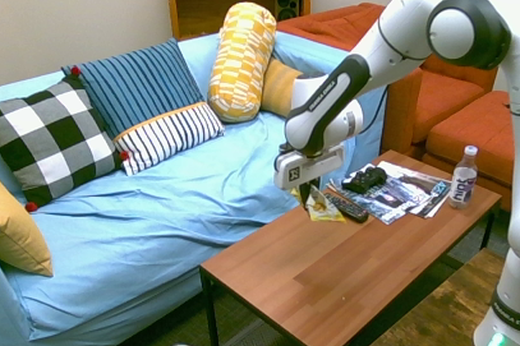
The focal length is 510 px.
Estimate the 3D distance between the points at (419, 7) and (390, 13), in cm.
6.1
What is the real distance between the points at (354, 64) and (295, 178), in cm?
36.6
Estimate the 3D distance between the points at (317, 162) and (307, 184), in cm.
5.9
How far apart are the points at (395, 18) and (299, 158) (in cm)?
42.2
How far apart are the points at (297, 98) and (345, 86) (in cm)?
21.1
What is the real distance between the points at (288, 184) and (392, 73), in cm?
39.2
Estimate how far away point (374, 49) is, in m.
0.879
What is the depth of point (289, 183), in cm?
118.3
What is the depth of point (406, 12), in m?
0.818
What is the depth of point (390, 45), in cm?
86.1
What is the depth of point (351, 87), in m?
0.907
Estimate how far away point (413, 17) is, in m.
0.814
